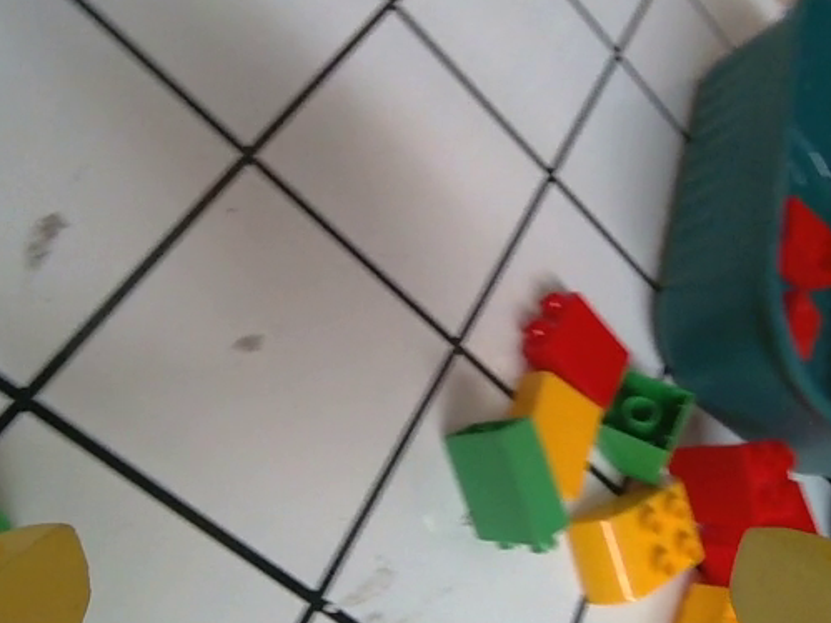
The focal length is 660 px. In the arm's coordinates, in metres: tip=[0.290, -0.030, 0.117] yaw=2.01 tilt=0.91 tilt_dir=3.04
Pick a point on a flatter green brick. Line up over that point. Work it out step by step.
Flatter green brick: pixel (500, 465)
Going straight down, the gripper lands at: (187, 533)
Error right in the image ≈ 0.090 m
Error up in the image ≈ 0.021 m
Image right, in the arm's axes = (cos(yaw), sin(yaw)) = (cos(2.01), sin(2.01)) = (-0.425, 0.905)
Image up, in the arm's axes = (-sin(yaw), cos(yaw)) = (-0.905, -0.425)
Move = error right × image right + error up × image up = 0.090 × (-0.425, 0.905) + 0.021 × (-0.905, -0.425) = (-0.057, 0.073) m
New position = tip + move = (0.290, -0.030) + (-0.057, 0.073) = (0.233, 0.043) m
Distance to move = √((-0.057)² + 0.073²) = 0.093 m
Lined up before the move (within 0.02 m)? 0.093 ≥ 0.02, so no
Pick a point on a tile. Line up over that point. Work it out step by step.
Tile: pixel (49, 160)
Going straight down, the gripper lands at: (187, 533)
Error right in the image ≈ -0.048 m
Error up in the image ≈ 0.100 m
Image right, in the arm's axes = (cos(yaw), sin(yaw)) = (cos(2.01), sin(2.01)) = (-0.425, 0.905)
Image up, in the arm's axes = (-sin(yaw), cos(yaw)) = (-0.905, -0.425)
Move = error right × image right + error up × image up = -0.048 × (-0.425, 0.905) + 0.100 × (-0.905, -0.425) = (-0.070, -0.086) m
New position = tip + move = (0.290, -0.030) + (-0.070, -0.086) = (0.220, -0.116) m
Distance to move = √((-0.070)² + (-0.086)²) = 0.111 m
Lined up before the move (within 0.02 m)? 0.111 ≥ 0.02, so no
